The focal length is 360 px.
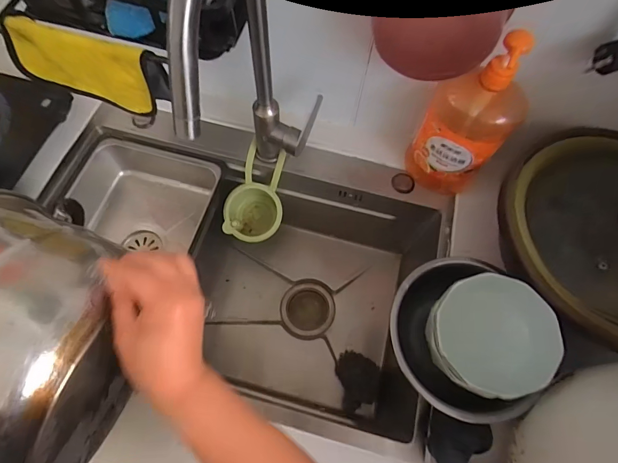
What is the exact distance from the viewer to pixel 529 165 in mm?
509

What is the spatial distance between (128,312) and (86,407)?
0.392 ft

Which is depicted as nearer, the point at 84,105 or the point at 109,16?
the point at 109,16

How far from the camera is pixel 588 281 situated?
0.51 metres

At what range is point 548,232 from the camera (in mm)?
570

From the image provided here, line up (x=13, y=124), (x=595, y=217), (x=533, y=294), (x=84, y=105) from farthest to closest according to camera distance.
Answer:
(x=84, y=105)
(x=13, y=124)
(x=595, y=217)
(x=533, y=294)

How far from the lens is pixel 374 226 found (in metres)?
0.83

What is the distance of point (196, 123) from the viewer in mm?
317

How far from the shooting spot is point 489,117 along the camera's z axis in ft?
1.64

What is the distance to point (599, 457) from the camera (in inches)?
12.15

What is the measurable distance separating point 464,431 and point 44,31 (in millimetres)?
692

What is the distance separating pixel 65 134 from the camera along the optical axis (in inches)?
25.12

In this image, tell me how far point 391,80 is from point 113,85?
408mm

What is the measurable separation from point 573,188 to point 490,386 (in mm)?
322

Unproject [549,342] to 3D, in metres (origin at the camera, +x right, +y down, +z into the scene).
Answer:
(0.278, 0.128, 0.416)

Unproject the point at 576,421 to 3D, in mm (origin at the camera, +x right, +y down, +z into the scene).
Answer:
(257, 183, 347)

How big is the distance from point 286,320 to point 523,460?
0.44m

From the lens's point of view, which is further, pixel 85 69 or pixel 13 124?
pixel 13 124

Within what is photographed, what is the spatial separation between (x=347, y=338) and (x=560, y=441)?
41.9 centimetres

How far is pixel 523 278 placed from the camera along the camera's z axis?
456 mm

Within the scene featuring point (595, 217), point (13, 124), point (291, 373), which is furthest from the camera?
point (291, 373)

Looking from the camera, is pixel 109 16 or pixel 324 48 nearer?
pixel 109 16

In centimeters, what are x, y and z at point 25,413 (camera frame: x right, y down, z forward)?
(-20.4, 13.0, 25.9)
